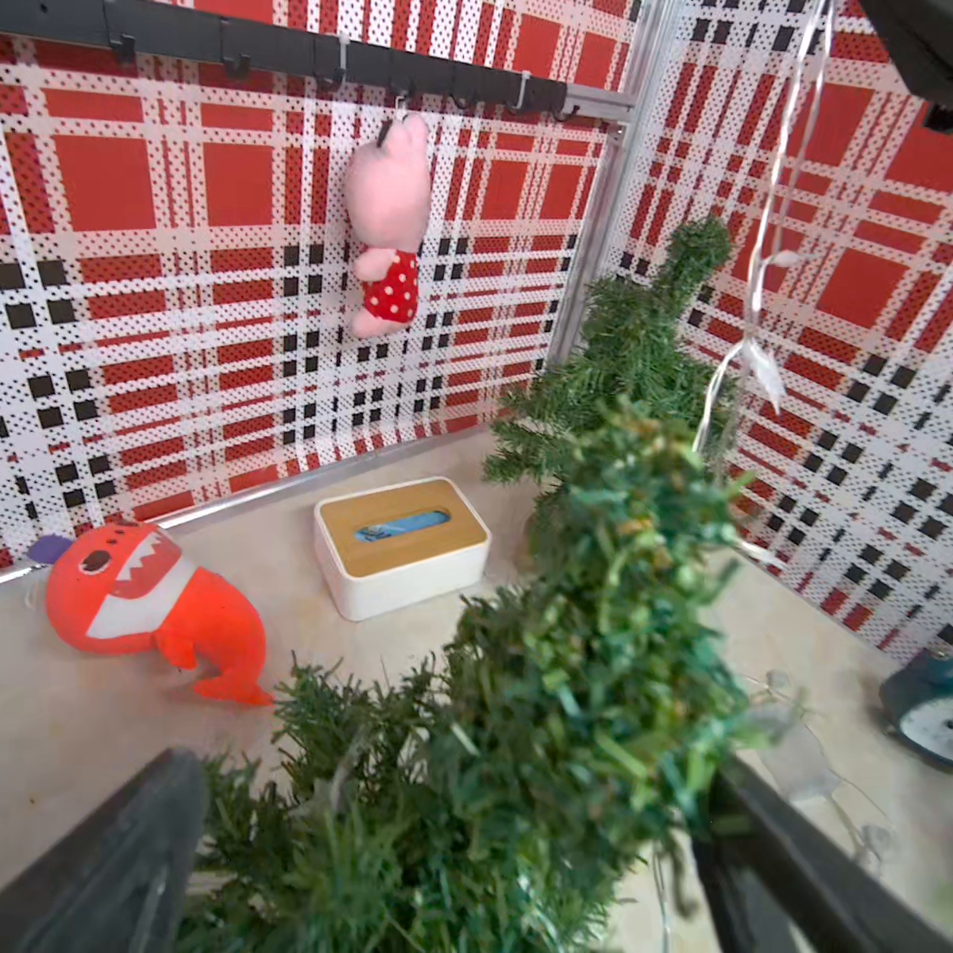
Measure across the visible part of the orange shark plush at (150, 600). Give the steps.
Real size ≈ 22.0 cm
Edge pixels: (29, 554), (265, 644)
Size in pixels = √((265 − 29)² + (644 − 554)²) = 253 px
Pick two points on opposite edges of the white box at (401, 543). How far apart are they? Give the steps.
Real size ≈ 13.3 cm
Edge pixels: (384, 487), (420, 600)
Size in pixels = √((420 − 384)² + (600 − 487)²) = 119 px
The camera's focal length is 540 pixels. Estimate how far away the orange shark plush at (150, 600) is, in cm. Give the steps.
Depth = focal length × real size / size in pixels = 540 × 22.0 / 253 = 47.0 cm
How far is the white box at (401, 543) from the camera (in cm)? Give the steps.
Depth = focal length × real size / size in pixels = 540 × 13.3 / 119 = 60.4 cm
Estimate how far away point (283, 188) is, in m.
0.552
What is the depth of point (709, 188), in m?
0.734
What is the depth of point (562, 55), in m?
0.668
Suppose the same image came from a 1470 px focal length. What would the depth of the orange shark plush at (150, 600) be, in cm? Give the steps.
Depth = focal length × real size / size in pixels = 1470 × 22.0 / 253 = 127.8 cm
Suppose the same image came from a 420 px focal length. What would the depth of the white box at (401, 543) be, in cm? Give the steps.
Depth = focal length × real size / size in pixels = 420 × 13.3 / 119 = 46.9 cm
